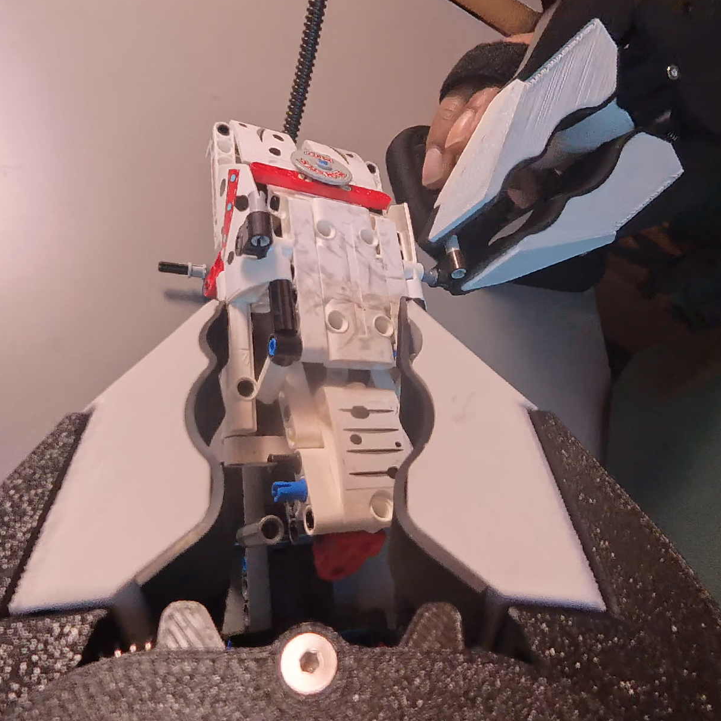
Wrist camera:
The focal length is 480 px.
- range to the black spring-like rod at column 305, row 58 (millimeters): 175
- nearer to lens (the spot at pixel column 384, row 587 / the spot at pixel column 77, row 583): spot at pixel column 77, row 583
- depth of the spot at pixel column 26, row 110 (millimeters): 220
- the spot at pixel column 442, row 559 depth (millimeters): 69
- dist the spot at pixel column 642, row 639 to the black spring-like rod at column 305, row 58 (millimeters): 191
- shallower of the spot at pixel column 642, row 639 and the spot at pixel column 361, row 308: spot at pixel column 642, row 639
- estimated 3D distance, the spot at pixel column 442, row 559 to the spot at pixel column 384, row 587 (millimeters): 144
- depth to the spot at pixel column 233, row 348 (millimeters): 136
